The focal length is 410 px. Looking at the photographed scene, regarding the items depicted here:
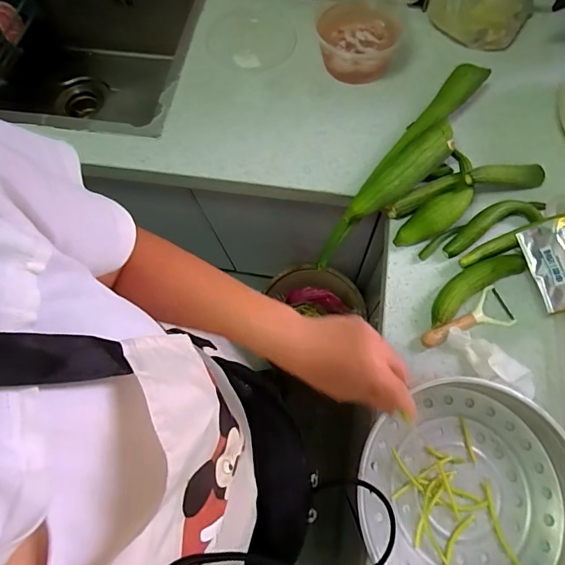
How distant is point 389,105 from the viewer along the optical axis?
2.308ft

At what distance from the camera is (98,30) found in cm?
95.7

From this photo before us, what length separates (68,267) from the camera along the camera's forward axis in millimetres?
256

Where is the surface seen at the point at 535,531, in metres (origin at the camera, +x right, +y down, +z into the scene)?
(0.303, 0.288, 0.524)

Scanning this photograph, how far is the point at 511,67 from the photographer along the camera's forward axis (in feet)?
2.33

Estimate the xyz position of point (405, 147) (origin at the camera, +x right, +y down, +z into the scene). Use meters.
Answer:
(0.196, -0.218, 0.621)

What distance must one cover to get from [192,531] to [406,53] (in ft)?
2.57

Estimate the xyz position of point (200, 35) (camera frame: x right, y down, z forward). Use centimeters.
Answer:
(-15.9, -48.8, 75.9)

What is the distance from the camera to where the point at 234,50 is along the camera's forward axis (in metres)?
0.76

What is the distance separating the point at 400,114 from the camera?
2.274ft

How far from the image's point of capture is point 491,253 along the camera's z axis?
0.60 m

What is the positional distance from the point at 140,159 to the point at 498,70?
0.67m

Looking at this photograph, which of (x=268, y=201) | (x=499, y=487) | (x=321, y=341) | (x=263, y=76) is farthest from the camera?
(x=268, y=201)

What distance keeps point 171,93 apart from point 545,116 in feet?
2.20

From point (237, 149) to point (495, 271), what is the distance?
1.498ft

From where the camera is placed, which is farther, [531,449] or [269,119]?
[269,119]

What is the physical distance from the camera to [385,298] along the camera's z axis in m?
0.61

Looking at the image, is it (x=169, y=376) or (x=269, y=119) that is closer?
(x=169, y=376)

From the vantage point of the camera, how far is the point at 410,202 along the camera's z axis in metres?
0.62

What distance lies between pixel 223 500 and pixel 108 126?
2.147 ft

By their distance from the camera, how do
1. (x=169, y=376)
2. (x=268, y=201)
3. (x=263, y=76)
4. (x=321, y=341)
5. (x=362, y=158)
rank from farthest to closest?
(x=268, y=201)
(x=263, y=76)
(x=362, y=158)
(x=321, y=341)
(x=169, y=376)

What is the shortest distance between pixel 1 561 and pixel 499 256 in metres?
0.61

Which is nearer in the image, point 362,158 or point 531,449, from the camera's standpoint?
point 531,449
